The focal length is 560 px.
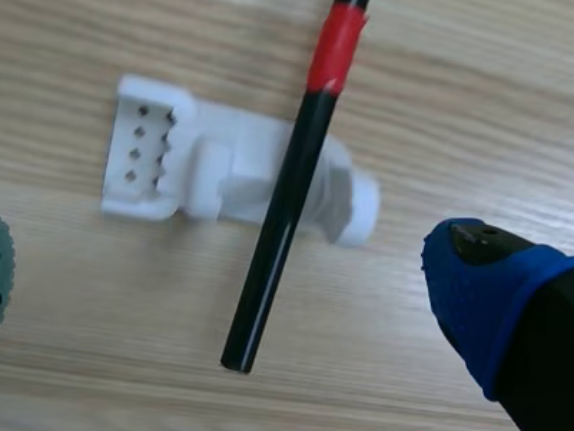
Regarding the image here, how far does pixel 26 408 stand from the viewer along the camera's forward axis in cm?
23.2

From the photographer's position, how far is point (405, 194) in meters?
0.236

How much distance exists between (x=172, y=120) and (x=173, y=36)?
0.032 metres

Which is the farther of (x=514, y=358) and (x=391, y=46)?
(x=391, y=46)

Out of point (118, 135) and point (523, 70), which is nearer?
point (118, 135)

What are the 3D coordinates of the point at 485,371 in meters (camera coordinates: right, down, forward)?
(0.035, 0.028, 0.100)

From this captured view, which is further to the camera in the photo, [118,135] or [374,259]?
[374,259]

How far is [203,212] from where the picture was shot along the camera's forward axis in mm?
192

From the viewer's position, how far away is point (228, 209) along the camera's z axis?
213 millimetres

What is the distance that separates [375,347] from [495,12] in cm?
14.9

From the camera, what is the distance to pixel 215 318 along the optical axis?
0.773 ft

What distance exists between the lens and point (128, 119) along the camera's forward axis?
0.674 feet

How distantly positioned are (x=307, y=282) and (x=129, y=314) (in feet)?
0.246

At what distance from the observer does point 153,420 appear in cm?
24.3

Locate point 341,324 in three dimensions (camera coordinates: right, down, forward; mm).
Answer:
(24, 48, 246)

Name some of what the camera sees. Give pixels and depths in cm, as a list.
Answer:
- black charging rod [301,163]: 19.1 cm

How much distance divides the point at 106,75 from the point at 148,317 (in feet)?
0.322

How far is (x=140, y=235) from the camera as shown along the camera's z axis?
0.727 feet
